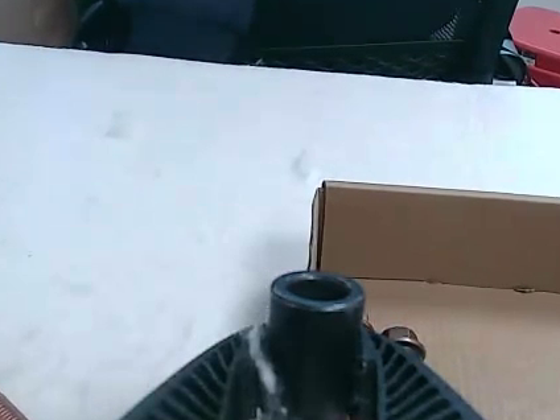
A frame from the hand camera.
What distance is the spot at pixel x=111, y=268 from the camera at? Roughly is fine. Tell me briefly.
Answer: Close to 32 cm.
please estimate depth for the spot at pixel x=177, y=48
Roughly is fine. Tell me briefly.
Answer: Looks like 63 cm.
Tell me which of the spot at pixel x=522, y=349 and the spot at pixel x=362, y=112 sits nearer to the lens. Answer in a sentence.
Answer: The nearer one is the spot at pixel x=522, y=349.
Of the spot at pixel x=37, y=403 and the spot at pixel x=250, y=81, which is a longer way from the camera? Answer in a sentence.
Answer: I think the spot at pixel x=250, y=81.
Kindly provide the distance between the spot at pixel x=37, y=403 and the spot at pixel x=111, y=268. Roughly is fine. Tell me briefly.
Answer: 8 cm
